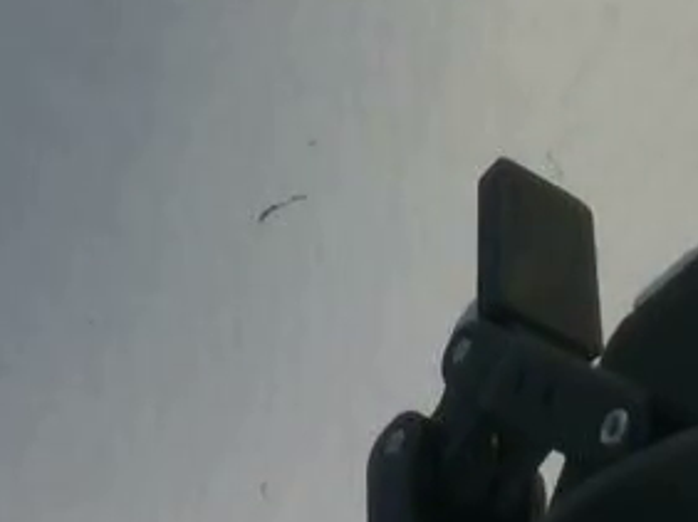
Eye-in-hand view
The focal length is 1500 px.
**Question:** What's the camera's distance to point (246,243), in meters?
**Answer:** Its depth is about 0.439 m.

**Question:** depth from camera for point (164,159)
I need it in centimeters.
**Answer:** The camera is 41.7 cm from point (164,159).

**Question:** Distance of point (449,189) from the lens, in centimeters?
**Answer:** 42.5 cm from the camera.

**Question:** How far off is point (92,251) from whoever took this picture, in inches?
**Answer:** It's about 17.3 in away.

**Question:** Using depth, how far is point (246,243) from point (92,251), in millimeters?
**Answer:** Close to 43 mm.

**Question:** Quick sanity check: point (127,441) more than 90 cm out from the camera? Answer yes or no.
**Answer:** No.

